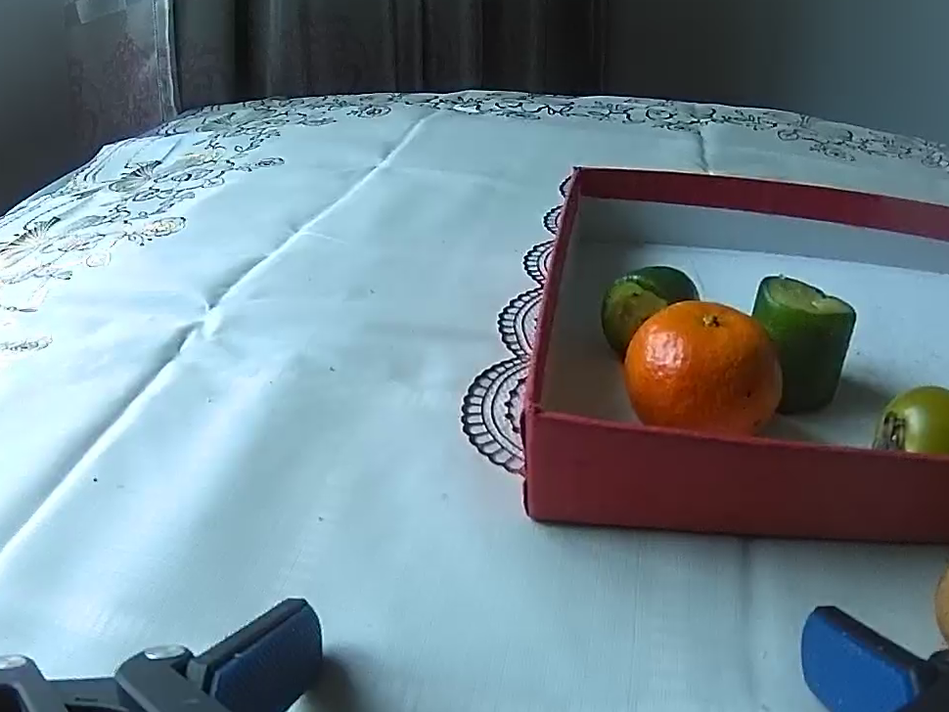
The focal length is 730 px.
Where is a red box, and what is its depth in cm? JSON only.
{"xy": [938, 284], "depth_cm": 30.9}
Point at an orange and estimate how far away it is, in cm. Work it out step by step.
Position in the image: (700, 363)
Edges: (625, 356), (781, 376)
Size in pixels = √((781 - 625)² + (376 - 356)²) = 157 px
True size ≈ 4.4 cm
Distance from the camera = focal length × true size / size in pixels = 730 × 4.4 / 157 = 20.5 cm
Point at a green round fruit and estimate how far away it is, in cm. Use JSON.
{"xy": [923, 421], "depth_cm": 17.6}
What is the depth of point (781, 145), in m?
0.494
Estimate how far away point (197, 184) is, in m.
0.411
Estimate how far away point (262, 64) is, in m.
0.664
